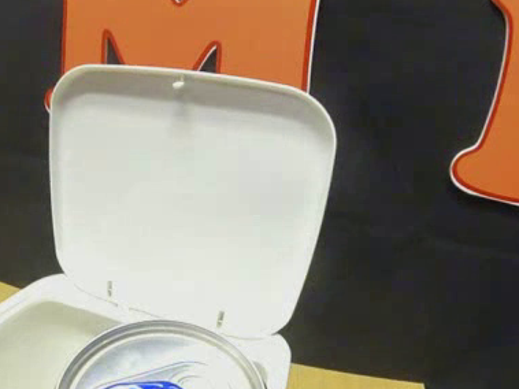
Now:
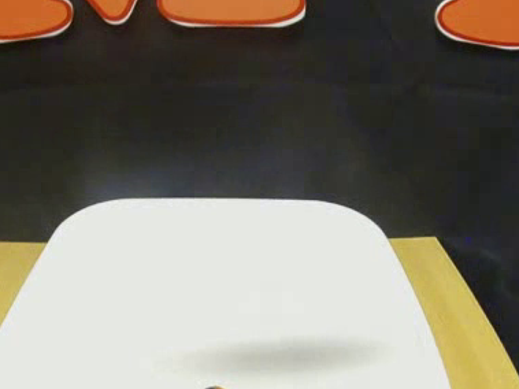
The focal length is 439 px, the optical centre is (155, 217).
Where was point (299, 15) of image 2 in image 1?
hidden
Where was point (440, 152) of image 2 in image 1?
[436, 300]
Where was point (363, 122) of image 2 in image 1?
[361, 259]
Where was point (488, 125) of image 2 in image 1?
[491, 280]
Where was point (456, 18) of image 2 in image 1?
[472, 170]
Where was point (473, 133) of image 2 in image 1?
[474, 286]
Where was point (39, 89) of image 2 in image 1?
hidden
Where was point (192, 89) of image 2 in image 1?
hidden
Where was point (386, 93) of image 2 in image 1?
[389, 235]
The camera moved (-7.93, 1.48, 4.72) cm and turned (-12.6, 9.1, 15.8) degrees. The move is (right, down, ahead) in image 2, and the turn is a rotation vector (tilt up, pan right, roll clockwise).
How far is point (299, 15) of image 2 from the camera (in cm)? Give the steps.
Same point in image 1: hidden, so can't triangulate
Depth ≈ 35.6 cm
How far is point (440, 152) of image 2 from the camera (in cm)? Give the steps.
Same point in image 1: (436, 300)
Lens distortion: too large to triangulate
Depth ≈ 44.9 cm
